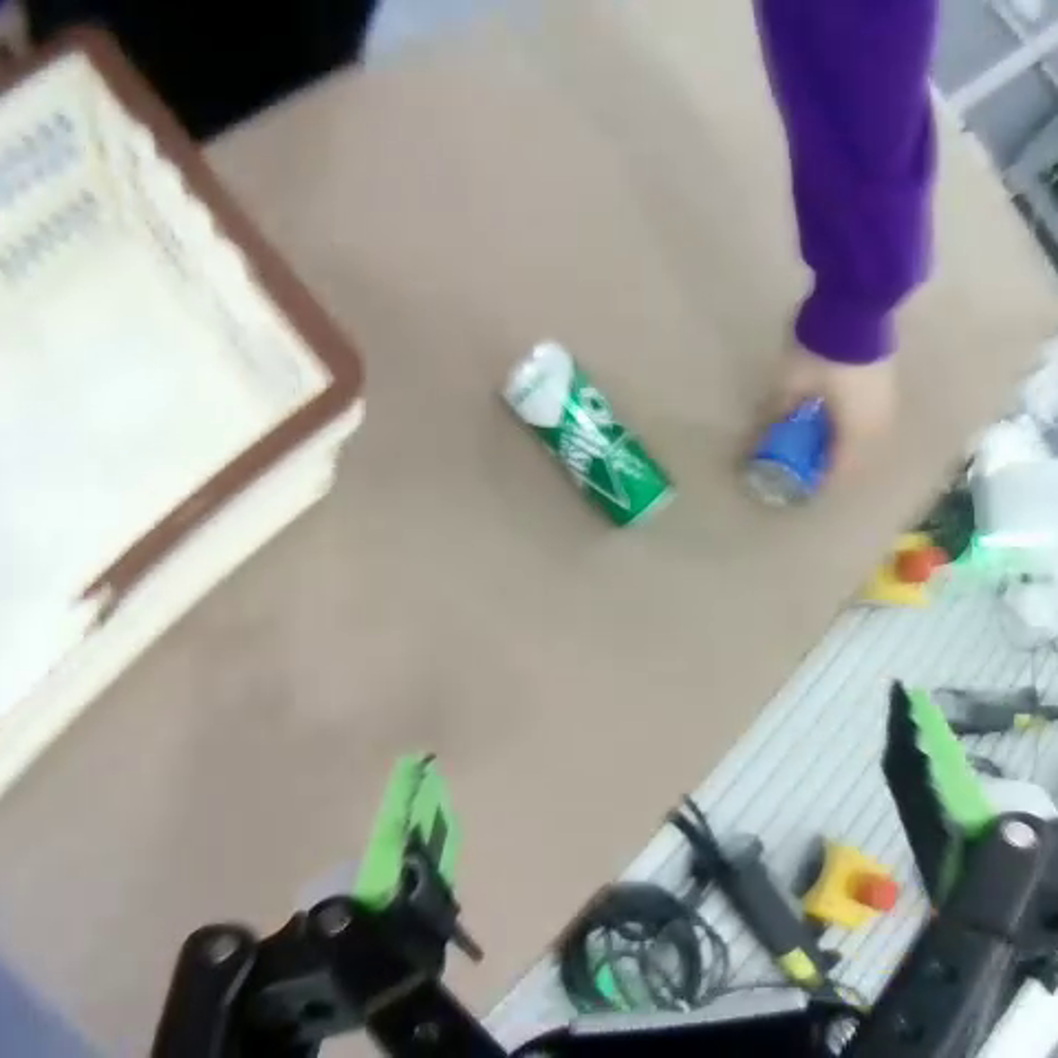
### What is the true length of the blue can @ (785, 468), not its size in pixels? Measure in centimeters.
9.2

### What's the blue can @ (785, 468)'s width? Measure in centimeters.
5.2

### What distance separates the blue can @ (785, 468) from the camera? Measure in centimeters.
58.2

